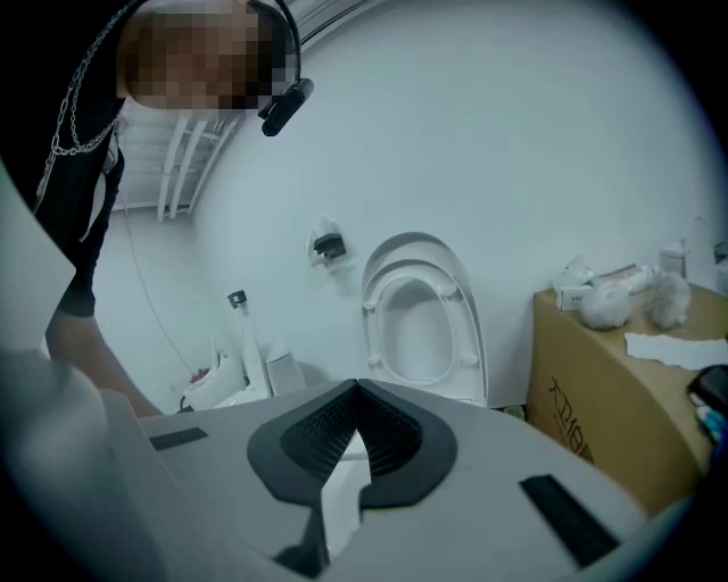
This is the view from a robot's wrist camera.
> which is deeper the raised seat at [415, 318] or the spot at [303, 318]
The spot at [303, 318] is farther.
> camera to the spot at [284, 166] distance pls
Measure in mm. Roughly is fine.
832 millimeters, roughly.
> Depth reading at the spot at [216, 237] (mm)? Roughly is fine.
I'd estimate 1389 millimeters.
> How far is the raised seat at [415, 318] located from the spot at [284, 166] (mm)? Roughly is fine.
roughly 1080 millimeters
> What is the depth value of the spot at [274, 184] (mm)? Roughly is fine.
The spot at [274, 184] sits about 897 millimeters away.
